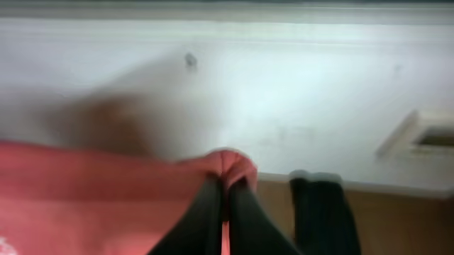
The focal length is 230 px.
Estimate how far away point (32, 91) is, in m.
0.444
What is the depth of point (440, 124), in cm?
35.5
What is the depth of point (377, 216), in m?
0.508
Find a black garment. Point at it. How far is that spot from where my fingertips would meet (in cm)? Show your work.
Where the fingertips would meet: pixel (224, 211), depth ≈ 9.5 cm
Black garment: pixel (325, 229), depth ≈ 47.3 cm
Forward = object depth - fingertip depth = 47.3 - 9.5 = 37.8 cm
Right of the fingertips ≈ 20.8 cm
Down from the fingertips ≈ 17.8 cm
Distance = sqrt(forward^2 + right^2 + down^2) = sqrt(37.8^2 + 20.8^2 + 17.8^2) = 46.7 cm
